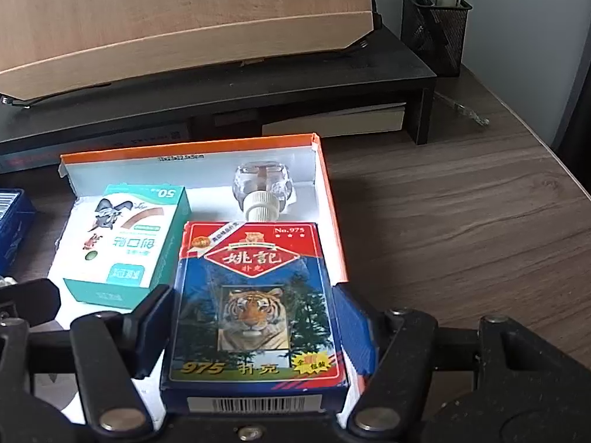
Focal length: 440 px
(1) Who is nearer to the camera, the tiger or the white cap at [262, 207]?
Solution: The tiger.
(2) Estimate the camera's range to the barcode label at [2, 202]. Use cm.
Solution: Around 36.0 cm.
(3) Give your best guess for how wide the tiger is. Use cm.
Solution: Around 2.1 cm.
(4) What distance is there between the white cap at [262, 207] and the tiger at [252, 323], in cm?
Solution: Around 20.4 cm.
